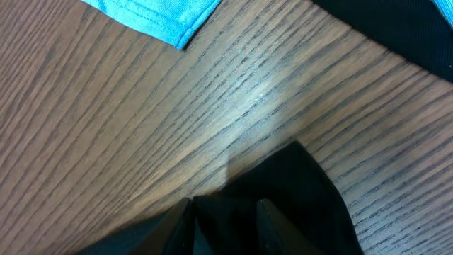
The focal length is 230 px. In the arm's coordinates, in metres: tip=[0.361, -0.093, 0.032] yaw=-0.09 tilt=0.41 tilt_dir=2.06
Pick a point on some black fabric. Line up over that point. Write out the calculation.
Black fabric: at (288, 180)
Spot straight below the gripper: (240, 180)
Offset right in the picture ≈ 0.027 m
Offset up in the picture ≈ 0.002 m
Picture right, in the arm's axes = (cos(yaw), sin(yaw)) = (cos(-0.09), sin(-0.09)) = (0.996, -0.090)
Picture up, in the arm's axes = (-sin(yaw), cos(yaw)) = (0.090, 0.996)
Move = offset right × picture right + offset up × picture up = 0.027 × (0.996, -0.090) + 0.002 × (0.090, 0.996) = (0.027, 0.000) m
New position = tip + move = (0.361, -0.093) + (0.027, 0.000) = (0.388, -0.093) m
Length of the move = √(0.027² + 0.000²) = 0.027 m
Lined up to begin with (within 0.02 m)? 0.027 ≥ 0.02, so no
